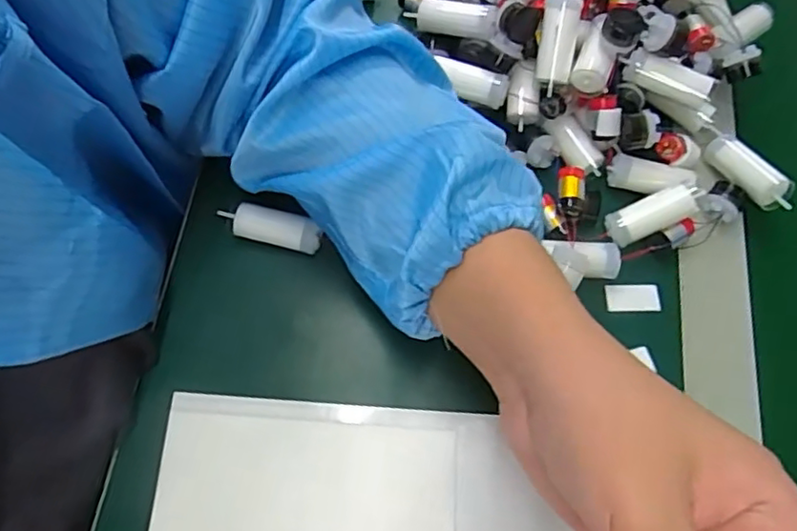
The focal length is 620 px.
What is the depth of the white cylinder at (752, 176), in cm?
36.7
